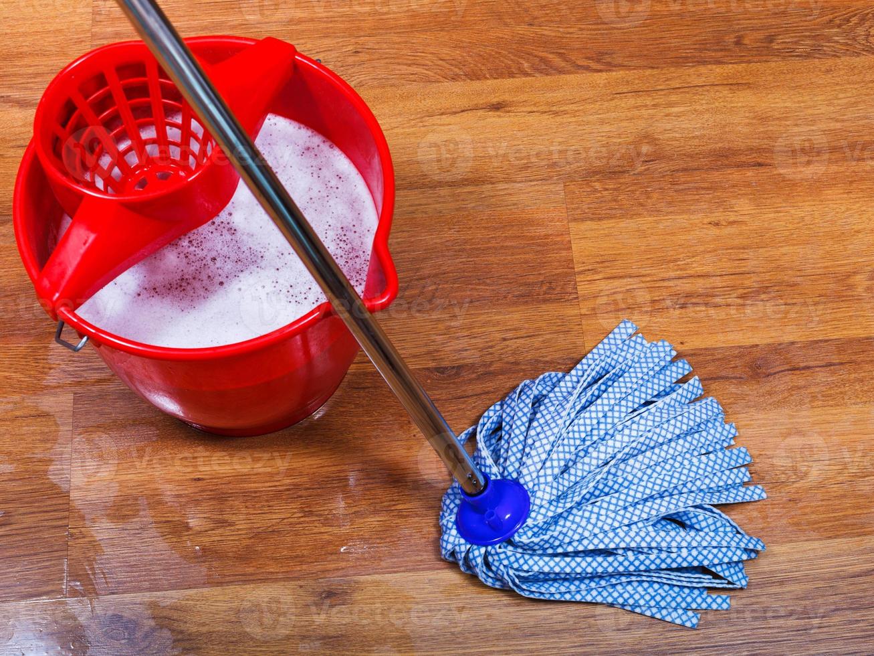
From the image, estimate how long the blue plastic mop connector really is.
About 0.070 m
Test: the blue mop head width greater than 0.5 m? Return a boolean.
False
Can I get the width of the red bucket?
About 0.297 m
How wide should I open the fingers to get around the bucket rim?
About 0.277 m
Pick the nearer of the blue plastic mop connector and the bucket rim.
The bucket rim
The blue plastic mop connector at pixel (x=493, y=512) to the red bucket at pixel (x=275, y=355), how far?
About 0.260 m
